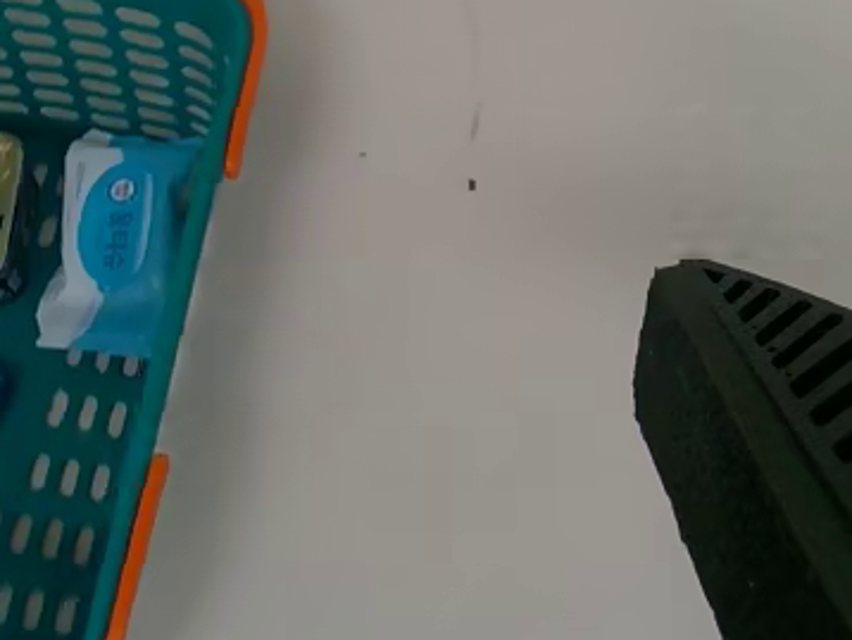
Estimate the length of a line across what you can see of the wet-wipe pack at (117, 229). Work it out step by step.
Physical span ≈ 13.2 cm
Edges: (95, 351), (134, 138)
Apparent span = √((134 - 95)² + (351 - 138)²) = 217 px
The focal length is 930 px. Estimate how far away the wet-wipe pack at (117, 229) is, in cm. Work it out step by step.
Depth = focal length · physical span / apparent span = 930 · 13.2 / 217 = 56.6 cm
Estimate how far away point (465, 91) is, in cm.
50.5
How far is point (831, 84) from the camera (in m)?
0.522
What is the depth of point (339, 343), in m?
0.444
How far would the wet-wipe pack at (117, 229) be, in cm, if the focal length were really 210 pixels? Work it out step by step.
Depth = focal length · physical span / apparent span = 210 · 13.2 / 217 = 12.8 cm
